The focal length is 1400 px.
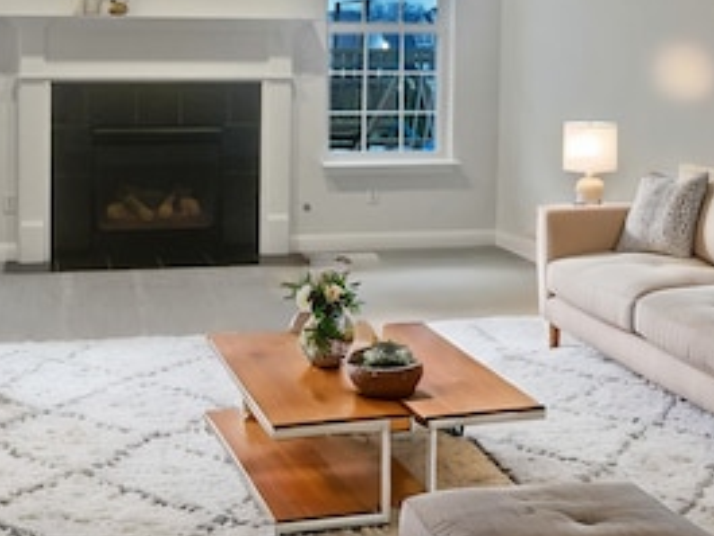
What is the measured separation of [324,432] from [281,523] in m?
0.27

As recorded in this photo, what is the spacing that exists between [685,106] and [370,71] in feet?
9.48

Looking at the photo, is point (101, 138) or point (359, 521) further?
point (101, 138)

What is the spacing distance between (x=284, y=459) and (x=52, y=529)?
2.51 feet

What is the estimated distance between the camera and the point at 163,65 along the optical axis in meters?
8.80

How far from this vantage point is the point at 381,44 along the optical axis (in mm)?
9460

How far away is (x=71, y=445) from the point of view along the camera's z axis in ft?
15.0

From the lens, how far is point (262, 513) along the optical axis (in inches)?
155

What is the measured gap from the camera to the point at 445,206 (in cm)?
956

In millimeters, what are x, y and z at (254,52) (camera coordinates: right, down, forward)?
(-659, -1380, 8978)

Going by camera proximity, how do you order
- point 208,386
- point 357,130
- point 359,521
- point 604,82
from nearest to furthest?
point 359,521 → point 208,386 → point 604,82 → point 357,130

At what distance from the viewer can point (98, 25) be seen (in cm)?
863

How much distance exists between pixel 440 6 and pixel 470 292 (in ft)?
8.43

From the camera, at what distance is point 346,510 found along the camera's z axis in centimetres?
381

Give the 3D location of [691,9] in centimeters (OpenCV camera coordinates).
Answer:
(161, -125, 696)

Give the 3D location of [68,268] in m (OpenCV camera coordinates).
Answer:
(-1.78, 0.00, 8.55)

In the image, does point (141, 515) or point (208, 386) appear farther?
point (208, 386)

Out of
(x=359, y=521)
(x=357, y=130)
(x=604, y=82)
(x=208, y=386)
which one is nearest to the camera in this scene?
(x=359, y=521)

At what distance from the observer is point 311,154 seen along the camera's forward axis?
9.28 metres

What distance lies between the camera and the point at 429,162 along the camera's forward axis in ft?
31.1

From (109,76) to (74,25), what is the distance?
377 millimetres

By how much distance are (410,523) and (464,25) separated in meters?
6.94
